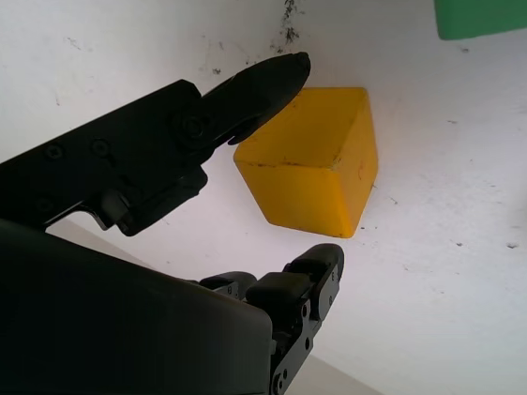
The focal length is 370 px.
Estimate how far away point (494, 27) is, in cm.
7.5
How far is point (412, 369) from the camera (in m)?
0.475
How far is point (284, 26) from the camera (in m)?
0.153
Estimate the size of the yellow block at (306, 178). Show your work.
Physical span ≈ 6.6 cm
Edges: (306, 89), (306, 230)
Span in the image = 230 − 89 = 141 px
